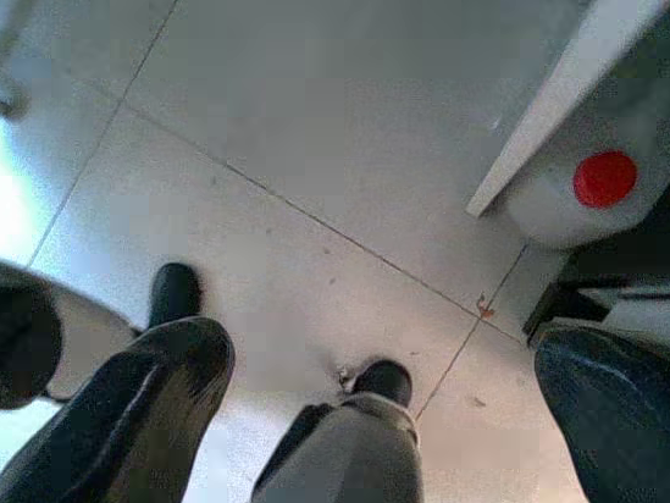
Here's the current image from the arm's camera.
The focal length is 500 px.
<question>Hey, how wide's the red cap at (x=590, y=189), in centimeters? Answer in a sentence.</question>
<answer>The red cap at (x=590, y=189) has a width of 5.6 cm.</answer>
